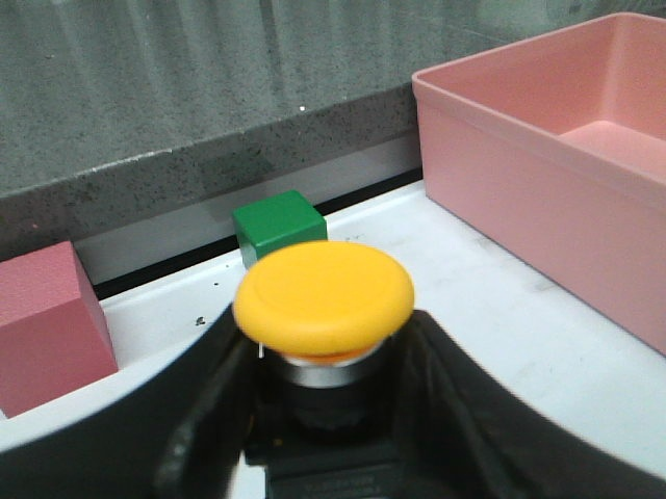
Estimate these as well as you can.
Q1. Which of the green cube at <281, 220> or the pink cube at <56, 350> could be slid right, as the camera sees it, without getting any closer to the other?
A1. the green cube

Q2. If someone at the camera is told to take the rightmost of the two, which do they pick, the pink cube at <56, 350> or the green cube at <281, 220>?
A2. the green cube

